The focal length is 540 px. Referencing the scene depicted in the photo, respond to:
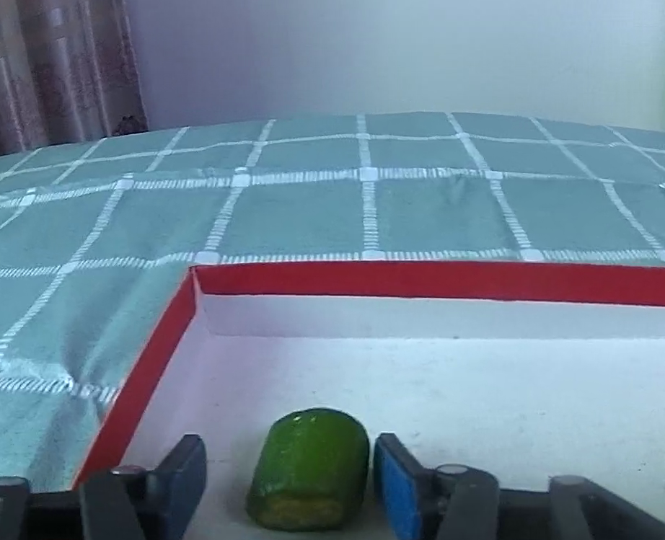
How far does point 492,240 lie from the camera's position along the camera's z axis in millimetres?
301

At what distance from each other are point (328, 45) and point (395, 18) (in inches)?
5.78

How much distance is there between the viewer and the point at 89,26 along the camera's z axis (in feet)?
3.368

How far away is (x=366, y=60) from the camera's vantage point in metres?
1.008

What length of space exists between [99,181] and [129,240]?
11.5cm

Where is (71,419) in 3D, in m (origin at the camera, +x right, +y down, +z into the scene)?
(-0.103, 0.058, 0.190)

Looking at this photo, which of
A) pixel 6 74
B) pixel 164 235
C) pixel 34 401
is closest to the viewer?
pixel 34 401

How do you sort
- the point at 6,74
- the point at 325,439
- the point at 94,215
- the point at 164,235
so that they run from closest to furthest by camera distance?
1. the point at 325,439
2. the point at 164,235
3. the point at 94,215
4. the point at 6,74

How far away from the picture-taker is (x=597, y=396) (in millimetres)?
190

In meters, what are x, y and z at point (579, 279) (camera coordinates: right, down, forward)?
(0.106, 0.002, 0.214)

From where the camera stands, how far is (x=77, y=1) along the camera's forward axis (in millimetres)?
973

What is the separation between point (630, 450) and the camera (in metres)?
0.166

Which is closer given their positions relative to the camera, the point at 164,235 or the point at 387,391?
the point at 387,391

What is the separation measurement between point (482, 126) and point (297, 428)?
419mm

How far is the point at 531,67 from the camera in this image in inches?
36.16

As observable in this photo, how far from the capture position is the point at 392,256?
0.291 m

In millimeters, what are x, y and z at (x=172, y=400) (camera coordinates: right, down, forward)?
(-58, 47, 186)

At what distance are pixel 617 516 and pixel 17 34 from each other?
40.82 inches

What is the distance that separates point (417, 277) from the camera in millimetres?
219

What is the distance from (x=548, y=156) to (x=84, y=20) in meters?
1.031

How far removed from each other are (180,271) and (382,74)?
847 mm

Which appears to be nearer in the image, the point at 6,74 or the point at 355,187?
the point at 355,187

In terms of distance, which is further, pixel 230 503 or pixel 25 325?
pixel 25 325
